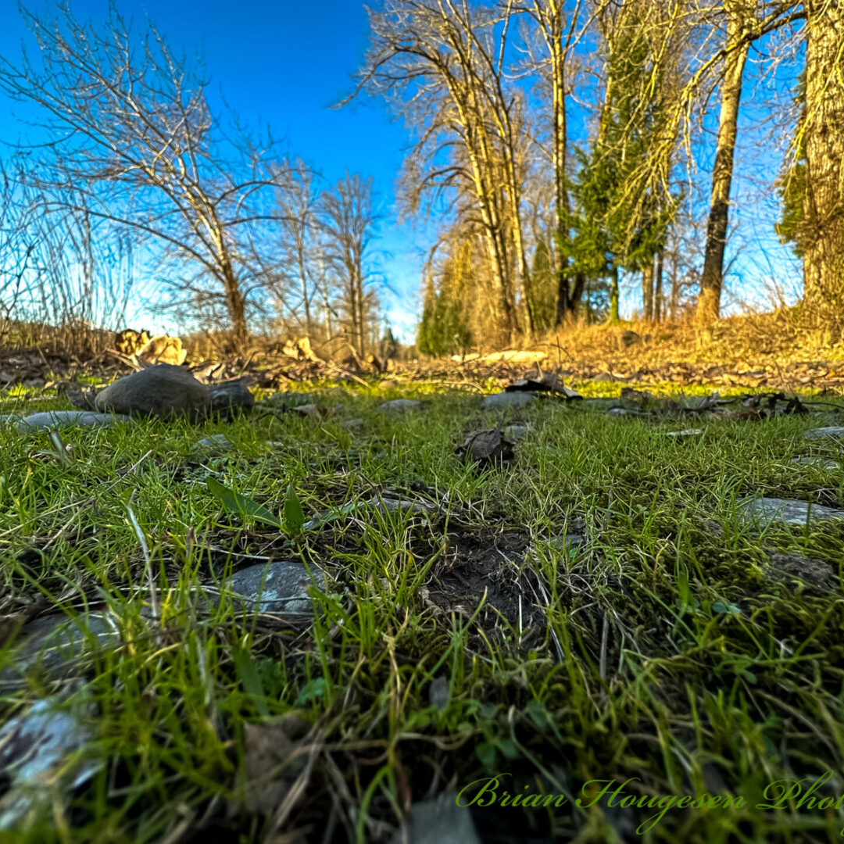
(1) How far back from the lens is the fallen leaf at (x=272, y=761) in cm?
Solution: 18.2
(2) The small stone at (x=788, y=511) is how far from the camera in cm?
Solution: 34.6
(3) Compute the depth of the gray rock at (x=37, y=759) in camera coordinates. Answer in cm.
Solution: 17.8
